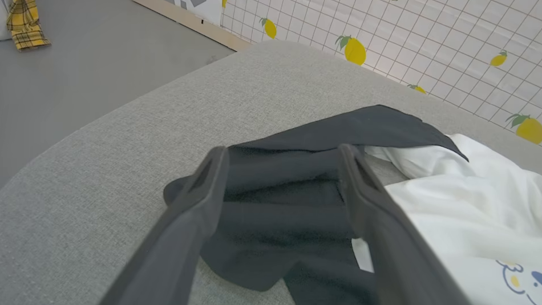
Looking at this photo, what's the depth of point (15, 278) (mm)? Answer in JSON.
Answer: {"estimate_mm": 183}
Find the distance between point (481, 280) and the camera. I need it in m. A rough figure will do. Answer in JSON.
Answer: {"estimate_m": 0.19}
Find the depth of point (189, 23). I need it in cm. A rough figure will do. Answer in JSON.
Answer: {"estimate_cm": 118}
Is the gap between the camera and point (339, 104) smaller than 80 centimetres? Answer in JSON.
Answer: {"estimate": true}
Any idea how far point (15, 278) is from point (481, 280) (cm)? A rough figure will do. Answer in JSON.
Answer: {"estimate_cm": 31}
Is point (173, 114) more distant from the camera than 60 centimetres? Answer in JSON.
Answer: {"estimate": false}
